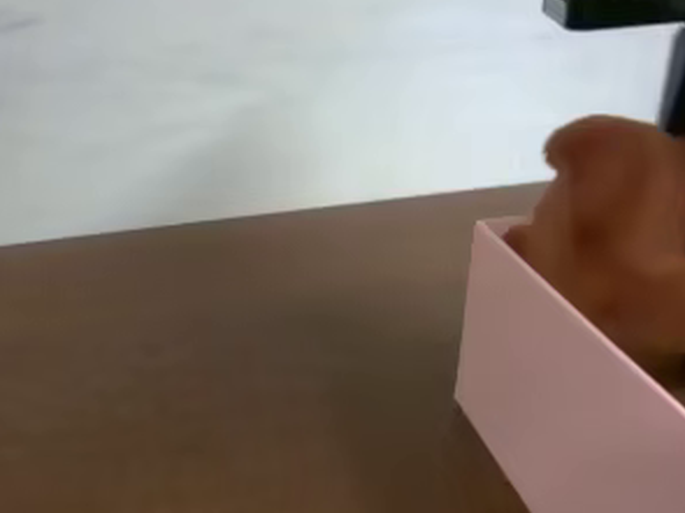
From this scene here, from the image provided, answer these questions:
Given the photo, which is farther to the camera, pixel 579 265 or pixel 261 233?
pixel 261 233

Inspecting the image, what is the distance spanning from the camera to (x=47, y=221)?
588mm

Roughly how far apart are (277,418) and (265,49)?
1.041ft

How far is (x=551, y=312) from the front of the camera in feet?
0.999

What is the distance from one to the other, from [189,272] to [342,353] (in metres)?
0.154

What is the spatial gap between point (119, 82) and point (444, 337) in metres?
0.310

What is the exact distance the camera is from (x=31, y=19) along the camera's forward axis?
0.529 meters

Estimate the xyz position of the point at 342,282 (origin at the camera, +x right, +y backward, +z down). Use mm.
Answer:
(-2, -527, 18)

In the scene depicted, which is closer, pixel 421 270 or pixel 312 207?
pixel 421 270

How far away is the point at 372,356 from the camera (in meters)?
0.445

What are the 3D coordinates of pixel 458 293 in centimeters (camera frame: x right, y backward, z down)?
(7.3, -51.4, 2.5)

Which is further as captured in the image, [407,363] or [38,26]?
[38,26]

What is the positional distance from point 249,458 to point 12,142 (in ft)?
1.121

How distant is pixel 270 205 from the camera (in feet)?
2.110

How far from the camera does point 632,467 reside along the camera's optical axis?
0.863 feet

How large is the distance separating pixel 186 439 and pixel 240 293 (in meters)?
0.156

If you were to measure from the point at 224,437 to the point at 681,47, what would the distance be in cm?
26.1

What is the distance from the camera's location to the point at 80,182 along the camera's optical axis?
0.585m

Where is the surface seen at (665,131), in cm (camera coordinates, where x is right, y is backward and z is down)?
(12.7, -33.1, -4.9)

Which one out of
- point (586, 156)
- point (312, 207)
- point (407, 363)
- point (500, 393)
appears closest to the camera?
point (586, 156)

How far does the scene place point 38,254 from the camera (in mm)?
571

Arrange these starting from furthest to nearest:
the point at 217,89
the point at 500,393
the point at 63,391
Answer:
the point at 217,89, the point at 63,391, the point at 500,393

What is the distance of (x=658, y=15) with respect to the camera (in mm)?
278
